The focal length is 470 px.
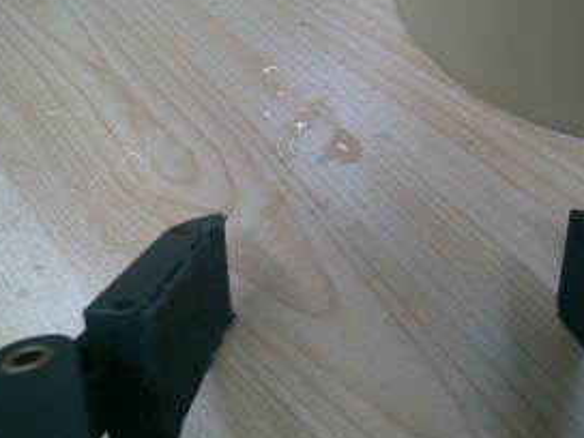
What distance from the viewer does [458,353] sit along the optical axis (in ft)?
0.313

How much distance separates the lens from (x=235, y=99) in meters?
0.136

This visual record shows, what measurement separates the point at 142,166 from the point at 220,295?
0.057 meters

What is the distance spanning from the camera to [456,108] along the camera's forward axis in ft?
0.413

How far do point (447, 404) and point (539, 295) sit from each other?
32mm

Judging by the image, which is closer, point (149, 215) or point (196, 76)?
point (149, 215)

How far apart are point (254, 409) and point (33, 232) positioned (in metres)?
0.070

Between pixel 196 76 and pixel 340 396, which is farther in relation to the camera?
pixel 196 76

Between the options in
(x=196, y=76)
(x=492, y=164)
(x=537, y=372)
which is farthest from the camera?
(x=196, y=76)

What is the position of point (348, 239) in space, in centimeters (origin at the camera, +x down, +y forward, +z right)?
(0.5, 11.1, 1.4)

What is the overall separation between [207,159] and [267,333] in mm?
50

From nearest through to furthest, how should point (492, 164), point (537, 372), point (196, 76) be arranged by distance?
point (537, 372) < point (492, 164) < point (196, 76)

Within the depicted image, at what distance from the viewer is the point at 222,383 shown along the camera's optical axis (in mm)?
99

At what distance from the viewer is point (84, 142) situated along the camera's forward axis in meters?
0.134

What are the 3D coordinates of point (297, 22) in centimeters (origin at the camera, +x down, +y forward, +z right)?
(-6.4, 15.0, 0.2)

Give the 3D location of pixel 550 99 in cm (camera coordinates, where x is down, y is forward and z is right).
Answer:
(-3.1, 11.1, 6.6)

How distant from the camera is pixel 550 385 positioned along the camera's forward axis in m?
0.090

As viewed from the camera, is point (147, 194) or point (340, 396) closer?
point (340, 396)

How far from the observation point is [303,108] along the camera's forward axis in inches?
5.20

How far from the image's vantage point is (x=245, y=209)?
11.8cm

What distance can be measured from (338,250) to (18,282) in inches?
2.91

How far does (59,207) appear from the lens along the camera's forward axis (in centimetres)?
12.5

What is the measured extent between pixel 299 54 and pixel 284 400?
0.324 feet
